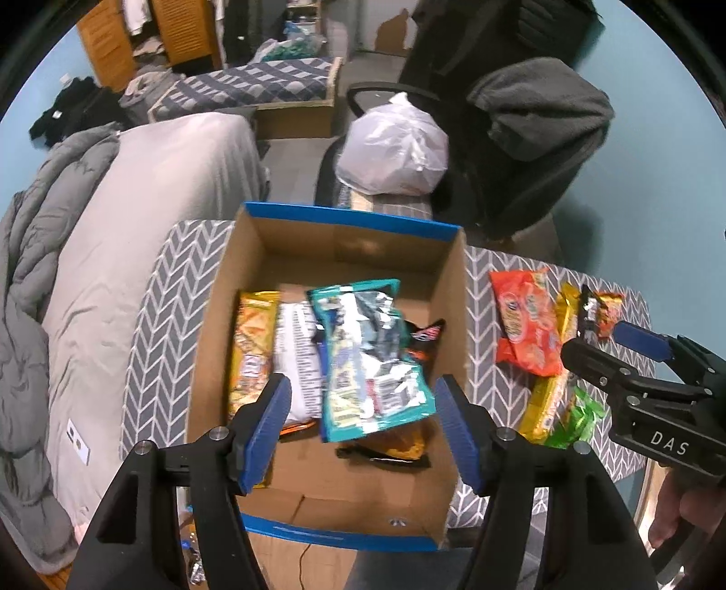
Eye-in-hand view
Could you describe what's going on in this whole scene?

A black gripper with blue pads is held over an open cardboard box containing several colourful packets, with more packets lying on the patterned surface to its right. Behind the box are a chair with a white plastic bag on it and some dark fabric draped over it. A bed with a grey cover is on the left, and the walls are light blue.

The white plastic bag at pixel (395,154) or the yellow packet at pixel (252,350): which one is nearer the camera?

yellow packet

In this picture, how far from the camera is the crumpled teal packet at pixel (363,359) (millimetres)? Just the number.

226

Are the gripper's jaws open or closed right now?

They are open.

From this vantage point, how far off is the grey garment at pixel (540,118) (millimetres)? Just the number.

337

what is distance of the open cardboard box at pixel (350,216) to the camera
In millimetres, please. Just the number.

259

